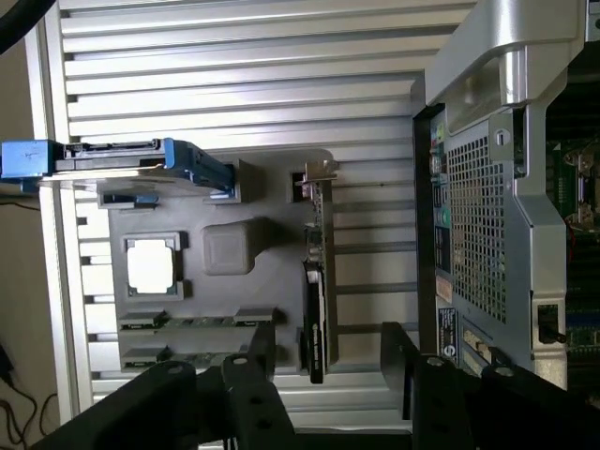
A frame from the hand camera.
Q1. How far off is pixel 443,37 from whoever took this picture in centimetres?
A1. 33.7

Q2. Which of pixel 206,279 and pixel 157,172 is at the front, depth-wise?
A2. pixel 157,172

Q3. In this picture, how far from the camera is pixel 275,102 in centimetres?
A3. 35.1

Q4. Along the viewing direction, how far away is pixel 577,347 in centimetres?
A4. 33.0

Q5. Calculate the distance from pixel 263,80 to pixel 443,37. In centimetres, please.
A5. 17.1

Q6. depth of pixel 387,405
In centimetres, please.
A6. 36.0

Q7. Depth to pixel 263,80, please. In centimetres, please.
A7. 35.0

